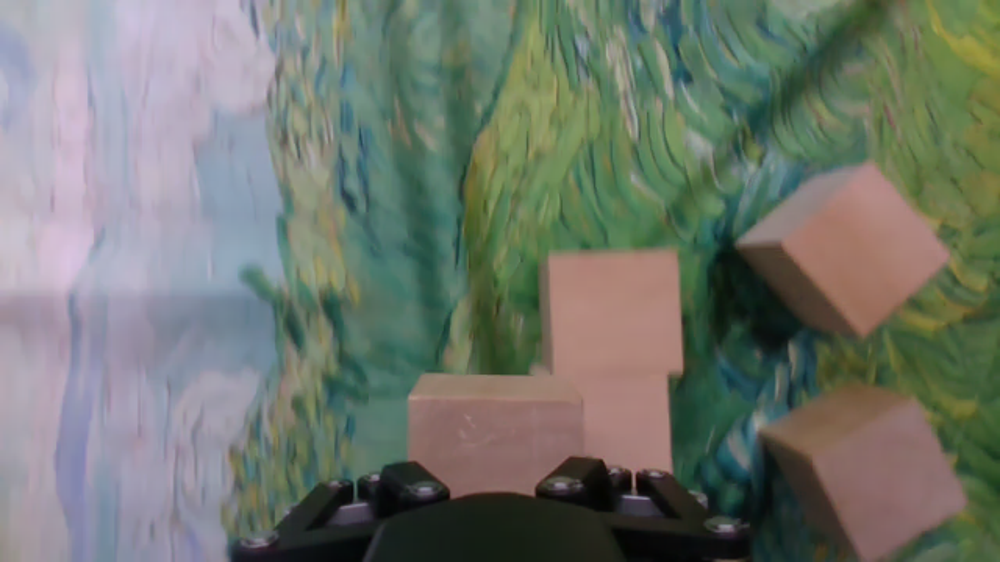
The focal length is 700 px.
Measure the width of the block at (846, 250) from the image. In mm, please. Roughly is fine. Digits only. 75
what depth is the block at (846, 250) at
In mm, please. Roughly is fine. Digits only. 325
